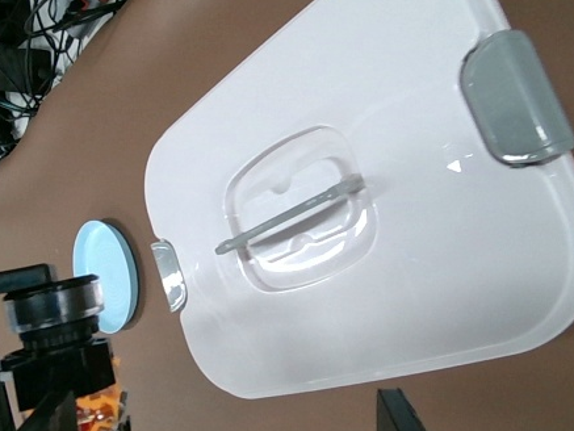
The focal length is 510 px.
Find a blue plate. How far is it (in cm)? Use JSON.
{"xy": [104, 255], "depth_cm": 81.8}
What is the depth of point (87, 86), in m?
0.822
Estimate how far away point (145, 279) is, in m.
0.765
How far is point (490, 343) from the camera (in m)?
0.265
